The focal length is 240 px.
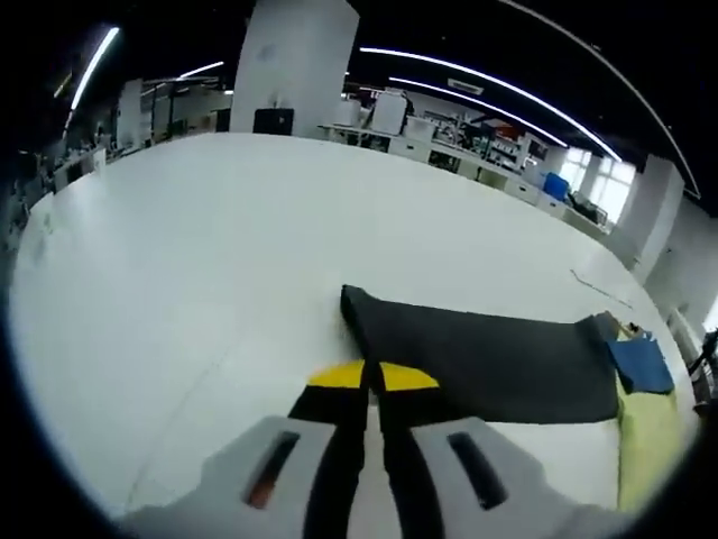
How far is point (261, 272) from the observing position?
0.676 feet

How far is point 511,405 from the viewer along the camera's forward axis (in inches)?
5.03

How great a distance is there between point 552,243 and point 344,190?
1.847ft

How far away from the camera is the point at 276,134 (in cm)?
187.5

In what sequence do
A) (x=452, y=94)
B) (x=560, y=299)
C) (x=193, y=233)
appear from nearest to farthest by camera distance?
1. (x=193, y=233)
2. (x=560, y=299)
3. (x=452, y=94)

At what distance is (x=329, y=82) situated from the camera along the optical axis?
2139mm

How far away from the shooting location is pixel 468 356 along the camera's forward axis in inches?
6.26

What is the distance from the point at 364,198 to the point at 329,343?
32.3 cm

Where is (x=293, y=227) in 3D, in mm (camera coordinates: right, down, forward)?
(-97, -46, 287)

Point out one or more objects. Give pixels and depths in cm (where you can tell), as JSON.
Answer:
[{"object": "garment", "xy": [482, 354], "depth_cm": 16.3}, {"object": "blue sleeve", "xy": [642, 363]}, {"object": "white table", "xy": [203, 247], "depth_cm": 21.5}]

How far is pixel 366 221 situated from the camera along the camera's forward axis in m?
0.342

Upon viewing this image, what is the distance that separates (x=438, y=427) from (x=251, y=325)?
146 millimetres

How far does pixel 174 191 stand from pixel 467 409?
1.776ft

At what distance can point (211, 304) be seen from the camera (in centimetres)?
15.9

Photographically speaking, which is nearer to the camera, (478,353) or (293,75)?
(478,353)

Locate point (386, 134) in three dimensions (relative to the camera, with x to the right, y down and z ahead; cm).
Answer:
(15.7, -120.1, 195.3)

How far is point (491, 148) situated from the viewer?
4.973 metres
